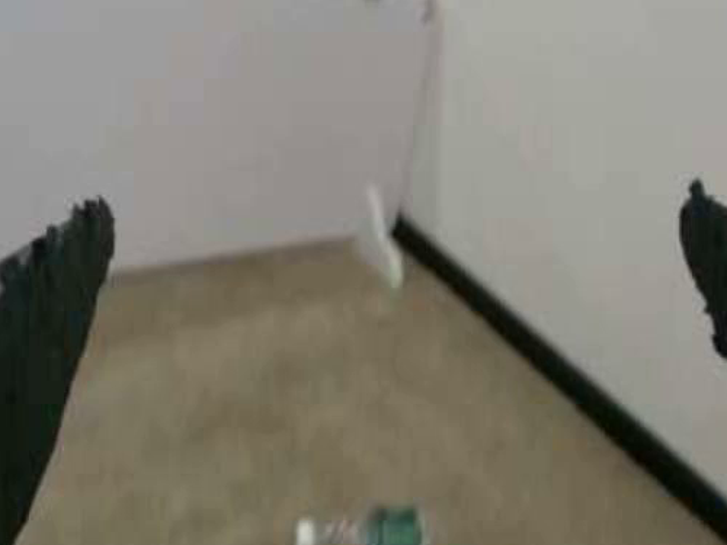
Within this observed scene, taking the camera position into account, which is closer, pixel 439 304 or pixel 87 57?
pixel 87 57

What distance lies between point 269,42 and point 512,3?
0.451 metres

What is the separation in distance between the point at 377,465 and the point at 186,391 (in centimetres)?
29.1

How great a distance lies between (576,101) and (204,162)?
64.4 centimetres

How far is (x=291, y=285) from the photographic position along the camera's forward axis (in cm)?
133.1

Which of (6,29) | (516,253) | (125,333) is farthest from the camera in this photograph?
(516,253)

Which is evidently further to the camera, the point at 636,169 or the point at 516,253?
the point at 516,253

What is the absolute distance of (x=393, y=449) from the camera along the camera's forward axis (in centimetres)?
105.9

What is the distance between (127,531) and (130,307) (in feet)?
1.260

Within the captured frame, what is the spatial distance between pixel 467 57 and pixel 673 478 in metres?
0.676

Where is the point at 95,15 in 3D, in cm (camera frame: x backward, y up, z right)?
(-100.5, 28.2, -39.1)

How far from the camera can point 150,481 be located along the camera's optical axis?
0.901 m

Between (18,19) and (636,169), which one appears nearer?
(18,19)

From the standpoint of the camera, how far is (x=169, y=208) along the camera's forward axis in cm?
118.9

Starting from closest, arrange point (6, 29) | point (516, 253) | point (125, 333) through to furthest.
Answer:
point (6, 29) < point (125, 333) < point (516, 253)

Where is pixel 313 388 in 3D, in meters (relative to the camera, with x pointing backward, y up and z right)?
(-1.117, -0.137, -0.079)

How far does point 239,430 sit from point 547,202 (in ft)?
2.055

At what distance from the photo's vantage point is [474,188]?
1391 millimetres

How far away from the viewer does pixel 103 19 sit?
3.326ft

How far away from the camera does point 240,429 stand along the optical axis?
1.011m

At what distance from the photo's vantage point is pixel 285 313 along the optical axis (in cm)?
125.4

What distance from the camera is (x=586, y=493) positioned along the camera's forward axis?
109.4 cm

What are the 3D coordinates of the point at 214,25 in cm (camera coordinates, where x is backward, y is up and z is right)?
(-112.5, 30.1, -24.2)
